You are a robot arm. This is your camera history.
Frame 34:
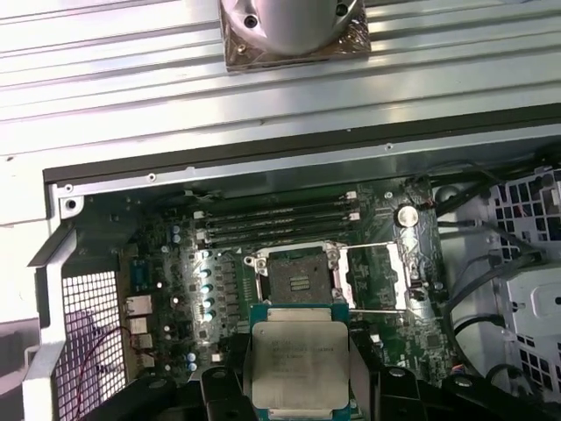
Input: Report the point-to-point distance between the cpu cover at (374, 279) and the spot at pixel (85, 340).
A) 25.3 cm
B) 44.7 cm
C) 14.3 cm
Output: A
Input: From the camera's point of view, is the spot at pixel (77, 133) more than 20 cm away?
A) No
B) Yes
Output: B
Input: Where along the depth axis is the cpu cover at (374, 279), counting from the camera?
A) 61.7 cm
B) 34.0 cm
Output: B
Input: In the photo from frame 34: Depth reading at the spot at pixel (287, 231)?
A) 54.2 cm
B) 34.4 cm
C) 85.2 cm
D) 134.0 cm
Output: B
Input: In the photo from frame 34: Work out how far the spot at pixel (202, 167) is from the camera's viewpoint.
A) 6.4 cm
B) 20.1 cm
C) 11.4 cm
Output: B
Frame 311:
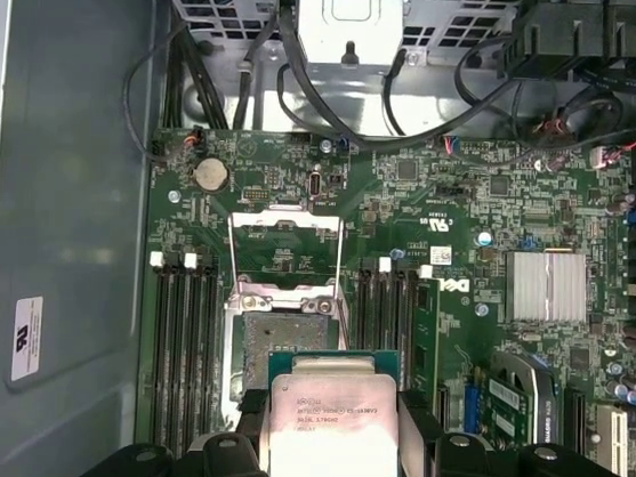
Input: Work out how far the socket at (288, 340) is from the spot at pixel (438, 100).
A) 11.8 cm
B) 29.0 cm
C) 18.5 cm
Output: C
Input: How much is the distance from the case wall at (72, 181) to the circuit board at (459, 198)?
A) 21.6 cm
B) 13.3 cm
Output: A
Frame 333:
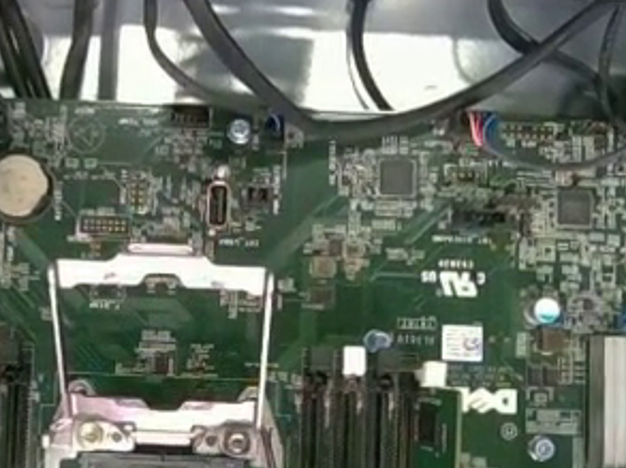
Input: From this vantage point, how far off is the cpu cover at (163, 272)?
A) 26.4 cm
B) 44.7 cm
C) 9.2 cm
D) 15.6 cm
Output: A
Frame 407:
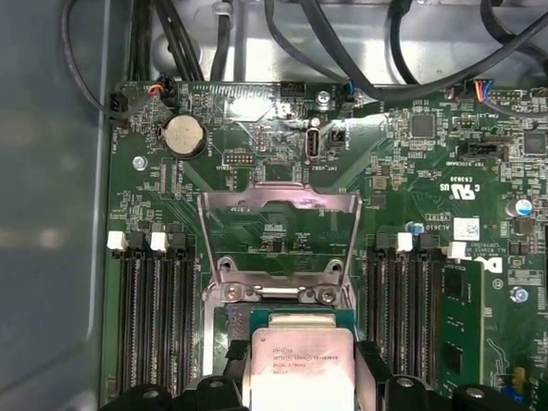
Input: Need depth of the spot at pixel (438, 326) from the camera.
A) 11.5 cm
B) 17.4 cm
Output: B
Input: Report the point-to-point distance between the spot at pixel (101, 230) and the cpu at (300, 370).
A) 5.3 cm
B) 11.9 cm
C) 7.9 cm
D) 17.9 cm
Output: B
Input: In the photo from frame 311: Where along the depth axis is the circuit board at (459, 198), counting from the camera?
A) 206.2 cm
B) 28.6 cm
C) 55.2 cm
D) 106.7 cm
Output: B
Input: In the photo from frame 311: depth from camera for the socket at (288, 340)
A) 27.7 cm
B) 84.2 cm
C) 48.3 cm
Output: A
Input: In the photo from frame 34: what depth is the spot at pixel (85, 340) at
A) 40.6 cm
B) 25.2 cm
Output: B
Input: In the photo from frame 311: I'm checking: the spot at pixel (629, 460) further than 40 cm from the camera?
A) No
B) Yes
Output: A
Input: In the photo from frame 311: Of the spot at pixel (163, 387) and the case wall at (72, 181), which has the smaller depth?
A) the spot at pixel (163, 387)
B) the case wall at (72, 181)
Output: B
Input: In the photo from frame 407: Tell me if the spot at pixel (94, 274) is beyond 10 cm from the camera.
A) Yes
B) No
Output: A
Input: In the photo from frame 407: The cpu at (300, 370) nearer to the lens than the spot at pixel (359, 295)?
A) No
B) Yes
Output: B
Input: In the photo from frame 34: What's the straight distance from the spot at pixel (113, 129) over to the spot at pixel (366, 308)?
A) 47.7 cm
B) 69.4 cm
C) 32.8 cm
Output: C
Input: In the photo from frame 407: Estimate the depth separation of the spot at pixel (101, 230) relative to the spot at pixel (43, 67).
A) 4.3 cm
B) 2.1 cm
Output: A
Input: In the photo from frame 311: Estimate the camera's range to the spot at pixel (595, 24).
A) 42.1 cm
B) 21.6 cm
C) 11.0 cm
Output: B
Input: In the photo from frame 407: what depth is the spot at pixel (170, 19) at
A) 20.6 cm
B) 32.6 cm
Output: A
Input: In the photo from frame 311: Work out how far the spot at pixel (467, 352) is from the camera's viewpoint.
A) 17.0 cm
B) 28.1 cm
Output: B
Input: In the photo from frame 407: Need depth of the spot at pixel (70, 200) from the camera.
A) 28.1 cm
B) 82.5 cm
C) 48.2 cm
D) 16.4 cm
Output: D
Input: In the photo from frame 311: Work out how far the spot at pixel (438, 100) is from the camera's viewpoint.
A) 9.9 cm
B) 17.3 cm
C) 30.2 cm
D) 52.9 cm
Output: C
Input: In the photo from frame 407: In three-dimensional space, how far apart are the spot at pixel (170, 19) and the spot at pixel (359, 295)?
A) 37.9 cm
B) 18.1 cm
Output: B
